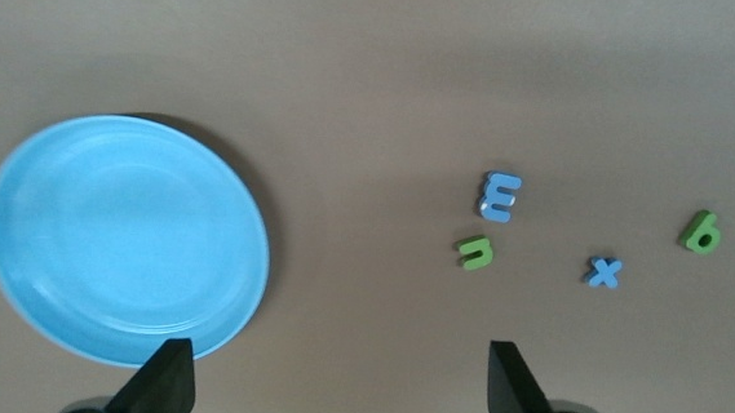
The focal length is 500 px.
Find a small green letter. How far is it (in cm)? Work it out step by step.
Position in the image: (699, 238)
Edges: (692, 249), (716, 217)
Apparent size = √((716 − 692)² + (249 − 217)²) = 40 px
Real size ≈ 3.0 cm
Depth = focal length × real size / apparent size = 500 × 3.0 / 40 = 37.5 cm
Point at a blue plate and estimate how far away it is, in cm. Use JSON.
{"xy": [125, 238], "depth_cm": 37.7}
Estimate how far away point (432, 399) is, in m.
0.436
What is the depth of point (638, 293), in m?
0.413
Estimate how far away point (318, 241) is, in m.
0.388
